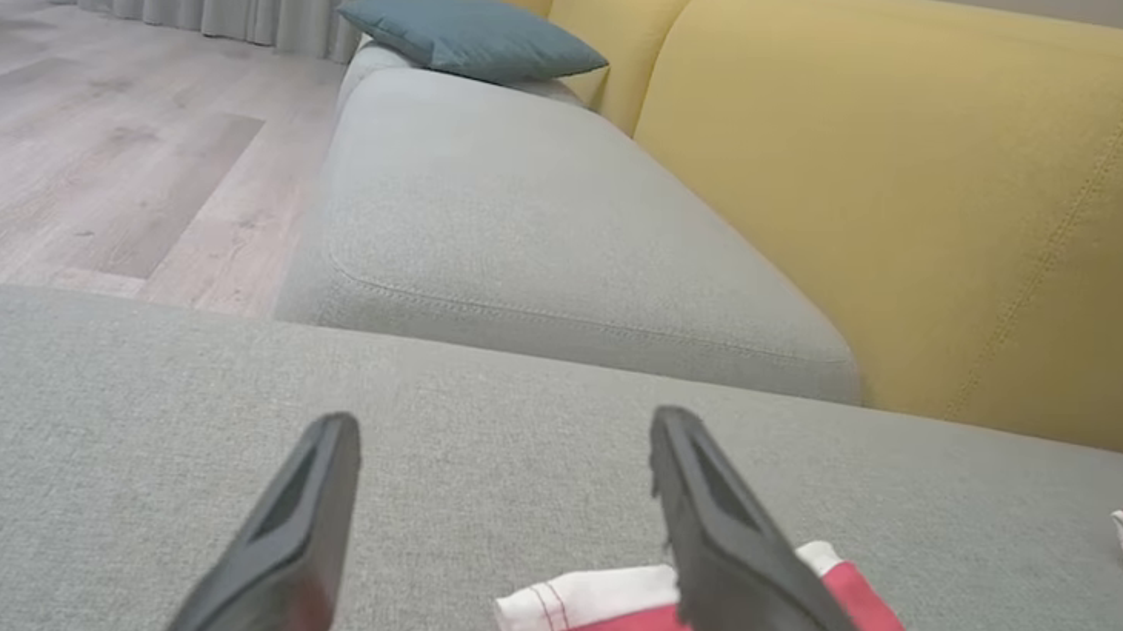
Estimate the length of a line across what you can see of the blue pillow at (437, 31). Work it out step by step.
Real size ≈ 63.5 cm
Endpoints: (342, 16), (606, 60)
Size in the image = √((606 − 342)² + (60 − 16)²) = 268 px
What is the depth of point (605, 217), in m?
0.813
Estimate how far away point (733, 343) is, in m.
0.686
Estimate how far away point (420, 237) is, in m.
0.683
